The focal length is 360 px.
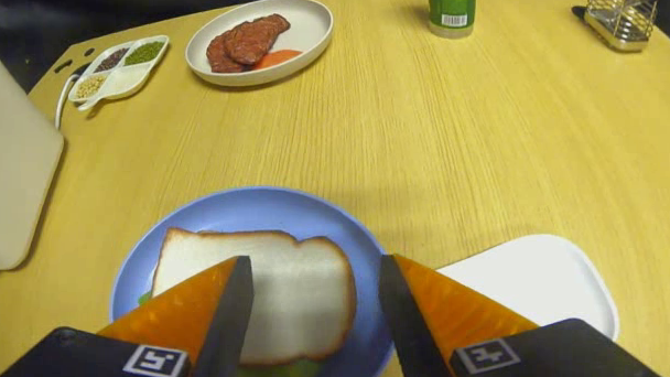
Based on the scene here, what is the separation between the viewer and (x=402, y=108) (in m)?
0.339

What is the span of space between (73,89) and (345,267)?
502 millimetres

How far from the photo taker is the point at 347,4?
0.487 m

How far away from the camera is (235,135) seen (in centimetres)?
34.5

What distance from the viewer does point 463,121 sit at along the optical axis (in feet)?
1.037

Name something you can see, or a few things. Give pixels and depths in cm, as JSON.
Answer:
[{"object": "white tray", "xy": [539, 280], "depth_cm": 21.5}, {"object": "blue plate", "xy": [263, 214], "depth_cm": 25.8}, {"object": "table", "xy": [484, 142], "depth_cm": 29.8}]

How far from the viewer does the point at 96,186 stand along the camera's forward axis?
0.322 metres

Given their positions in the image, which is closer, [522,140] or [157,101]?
[522,140]

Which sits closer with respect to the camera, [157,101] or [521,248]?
[521,248]

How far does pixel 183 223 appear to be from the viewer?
9.74 inches

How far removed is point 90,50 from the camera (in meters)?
0.546

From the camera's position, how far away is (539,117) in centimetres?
30.0

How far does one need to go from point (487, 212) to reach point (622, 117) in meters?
0.197

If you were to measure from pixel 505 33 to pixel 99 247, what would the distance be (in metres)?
0.530

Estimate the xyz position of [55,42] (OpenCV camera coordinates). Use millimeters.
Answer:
(-683, -367, 612)

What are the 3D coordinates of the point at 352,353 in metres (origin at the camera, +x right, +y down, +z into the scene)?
(0.011, 0.113, 0.194)

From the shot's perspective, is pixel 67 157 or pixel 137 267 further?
pixel 67 157

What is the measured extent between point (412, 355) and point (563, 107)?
31.6 centimetres
